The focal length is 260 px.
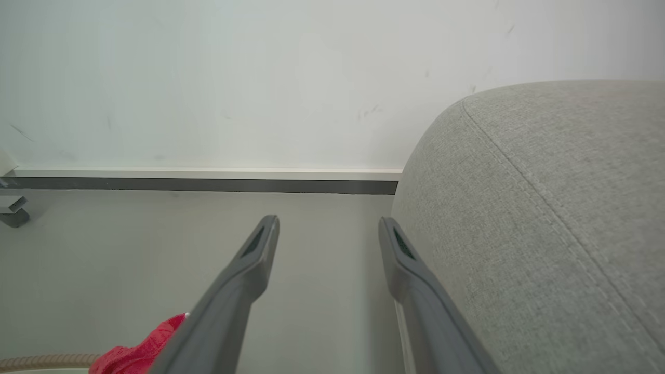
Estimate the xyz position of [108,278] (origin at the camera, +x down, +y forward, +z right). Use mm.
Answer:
(133, 454, -412)

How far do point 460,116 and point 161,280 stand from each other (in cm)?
52.7

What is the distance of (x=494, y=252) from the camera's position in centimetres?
14.1

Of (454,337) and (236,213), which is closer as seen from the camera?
(454,337)

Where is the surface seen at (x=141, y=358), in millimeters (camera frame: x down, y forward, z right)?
(136, 219, -170)

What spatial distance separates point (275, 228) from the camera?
0.101m

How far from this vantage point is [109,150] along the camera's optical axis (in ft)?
1.931

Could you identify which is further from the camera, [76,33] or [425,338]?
[76,33]

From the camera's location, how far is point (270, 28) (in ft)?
1.356

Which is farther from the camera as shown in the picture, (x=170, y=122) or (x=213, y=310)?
(x=170, y=122)

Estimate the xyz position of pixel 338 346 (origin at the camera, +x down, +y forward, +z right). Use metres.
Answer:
(0.209, 0.376, 0.010)

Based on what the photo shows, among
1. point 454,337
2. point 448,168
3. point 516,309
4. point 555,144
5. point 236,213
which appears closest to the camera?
point 454,337

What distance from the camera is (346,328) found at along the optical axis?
39.6 centimetres

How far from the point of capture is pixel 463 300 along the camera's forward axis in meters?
0.151

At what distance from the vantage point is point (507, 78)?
1.446ft

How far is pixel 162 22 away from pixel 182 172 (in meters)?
0.307

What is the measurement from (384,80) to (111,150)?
2.102 feet

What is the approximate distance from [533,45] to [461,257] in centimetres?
46.1

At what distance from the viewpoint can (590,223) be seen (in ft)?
0.368

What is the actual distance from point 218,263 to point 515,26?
65.2 cm

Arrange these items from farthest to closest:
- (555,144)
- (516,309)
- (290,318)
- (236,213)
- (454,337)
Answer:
(236,213) > (290,318) > (555,144) > (516,309) > (454,337)

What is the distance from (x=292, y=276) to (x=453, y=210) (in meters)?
0.346

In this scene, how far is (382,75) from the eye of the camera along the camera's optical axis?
45.3cm
